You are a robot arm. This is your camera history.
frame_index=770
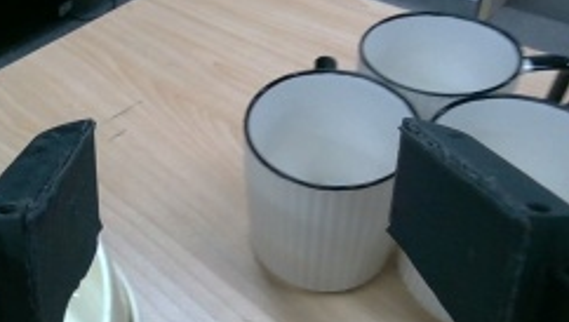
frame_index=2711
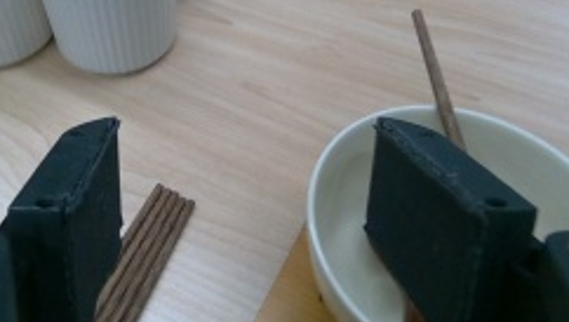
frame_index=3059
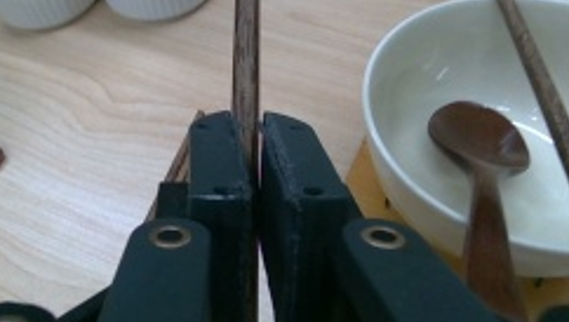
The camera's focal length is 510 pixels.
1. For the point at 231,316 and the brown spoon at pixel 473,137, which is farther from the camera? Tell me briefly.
The farther one is the brown spoon at pixel 473,137.
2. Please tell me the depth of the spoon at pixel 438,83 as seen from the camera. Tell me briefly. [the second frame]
Depth: 0.254 meters.
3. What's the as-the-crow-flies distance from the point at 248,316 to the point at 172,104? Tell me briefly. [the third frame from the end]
My estimate is 0.197 meters.
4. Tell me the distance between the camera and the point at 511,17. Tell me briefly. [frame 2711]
Depth: 0.407 meters.
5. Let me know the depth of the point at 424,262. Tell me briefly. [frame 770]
Its depth is about 0.095 meters.
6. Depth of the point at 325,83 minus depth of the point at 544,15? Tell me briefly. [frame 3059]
0.068 meters behind.
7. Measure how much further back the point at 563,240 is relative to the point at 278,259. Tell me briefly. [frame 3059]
I'd say 0.150 meters.
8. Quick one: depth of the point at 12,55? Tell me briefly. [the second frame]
It's about 0.316 meters away.
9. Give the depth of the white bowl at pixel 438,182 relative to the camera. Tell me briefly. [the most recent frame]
About 0.245 meters from the camera.
